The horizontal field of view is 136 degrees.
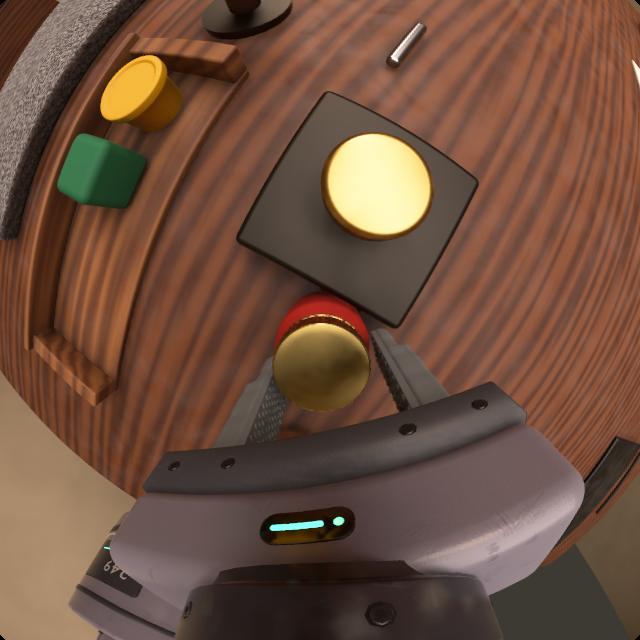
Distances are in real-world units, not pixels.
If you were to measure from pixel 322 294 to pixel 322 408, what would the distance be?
0.256 feet

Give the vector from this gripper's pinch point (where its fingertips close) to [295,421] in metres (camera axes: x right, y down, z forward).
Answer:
(-0.029, 0.067, 0.053)

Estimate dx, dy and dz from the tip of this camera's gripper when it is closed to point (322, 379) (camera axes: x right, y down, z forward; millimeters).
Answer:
(-5, 4, -47)

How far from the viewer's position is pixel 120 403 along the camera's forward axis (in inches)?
9.52

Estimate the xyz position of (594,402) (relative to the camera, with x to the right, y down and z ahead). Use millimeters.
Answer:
(400, 120, 234)

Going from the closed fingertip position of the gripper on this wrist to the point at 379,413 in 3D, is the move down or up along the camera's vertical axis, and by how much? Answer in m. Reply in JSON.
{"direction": "down", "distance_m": 0.058}

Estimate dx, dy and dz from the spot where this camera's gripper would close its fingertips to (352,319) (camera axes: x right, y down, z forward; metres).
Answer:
(0.013, -0.027, -0.026)

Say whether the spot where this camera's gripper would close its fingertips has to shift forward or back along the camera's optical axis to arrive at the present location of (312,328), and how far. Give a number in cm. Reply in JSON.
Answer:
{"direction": "back", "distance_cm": 5.3}

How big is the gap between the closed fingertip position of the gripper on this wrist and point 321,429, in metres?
0.093

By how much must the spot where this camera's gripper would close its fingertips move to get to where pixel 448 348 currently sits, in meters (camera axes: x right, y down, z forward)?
(0.105, -0.002, 0.032)

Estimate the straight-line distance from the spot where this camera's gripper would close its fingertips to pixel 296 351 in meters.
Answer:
0.055

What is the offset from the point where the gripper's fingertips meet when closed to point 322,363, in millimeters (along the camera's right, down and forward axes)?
(-5, -5, -49)

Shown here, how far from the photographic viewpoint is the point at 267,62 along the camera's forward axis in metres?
0.155

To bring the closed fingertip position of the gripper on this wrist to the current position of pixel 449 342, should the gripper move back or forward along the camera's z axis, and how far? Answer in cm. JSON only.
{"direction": "forward", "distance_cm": 3.1}

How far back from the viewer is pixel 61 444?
0.724 meters

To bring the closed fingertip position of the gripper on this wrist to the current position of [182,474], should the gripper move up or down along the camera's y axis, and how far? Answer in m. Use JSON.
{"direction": "down", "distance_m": 0.019}

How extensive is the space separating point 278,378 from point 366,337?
59 mm

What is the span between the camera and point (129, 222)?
0.183 meters

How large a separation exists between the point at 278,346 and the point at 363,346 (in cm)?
4.2

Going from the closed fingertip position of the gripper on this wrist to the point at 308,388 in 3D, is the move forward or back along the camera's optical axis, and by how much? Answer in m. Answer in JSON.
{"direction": "back", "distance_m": 0.045}
